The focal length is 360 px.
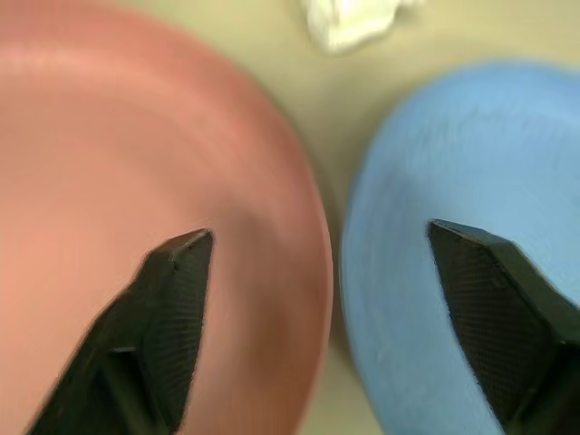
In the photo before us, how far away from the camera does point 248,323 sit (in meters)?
0.121

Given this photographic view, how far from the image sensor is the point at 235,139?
148mm

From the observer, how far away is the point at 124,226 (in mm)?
131

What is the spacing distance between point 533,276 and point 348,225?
0.237 ft

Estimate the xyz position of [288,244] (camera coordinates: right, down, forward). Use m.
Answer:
(0.001, 0.010, 0.134)

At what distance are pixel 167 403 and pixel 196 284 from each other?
27 millimetres

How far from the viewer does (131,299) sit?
66 mm

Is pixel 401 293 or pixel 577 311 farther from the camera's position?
pixel 401 293

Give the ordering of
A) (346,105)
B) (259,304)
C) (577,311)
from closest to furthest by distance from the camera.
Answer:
(577,311) < (259,304) < (346,105)

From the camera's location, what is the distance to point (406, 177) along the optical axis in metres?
0.156

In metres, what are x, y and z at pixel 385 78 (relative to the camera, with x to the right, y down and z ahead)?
(0.052, -0.072, 0.185)

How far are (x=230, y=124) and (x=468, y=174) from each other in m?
0.113

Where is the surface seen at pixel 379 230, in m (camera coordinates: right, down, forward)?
(0.037, 0.006, 0.140)

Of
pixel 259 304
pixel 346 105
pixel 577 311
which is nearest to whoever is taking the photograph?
pixel 577 311

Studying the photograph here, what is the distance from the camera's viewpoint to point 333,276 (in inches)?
4.94

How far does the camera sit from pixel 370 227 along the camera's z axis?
139 mm

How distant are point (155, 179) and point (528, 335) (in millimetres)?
126

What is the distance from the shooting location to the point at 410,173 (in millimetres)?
157

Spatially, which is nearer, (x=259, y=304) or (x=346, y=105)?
(x=259, y=304)

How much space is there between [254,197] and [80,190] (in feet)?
0.213

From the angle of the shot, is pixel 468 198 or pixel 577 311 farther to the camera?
pixel 468 198

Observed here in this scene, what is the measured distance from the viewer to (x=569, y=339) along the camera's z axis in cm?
5.6

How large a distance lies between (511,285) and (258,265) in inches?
3.31
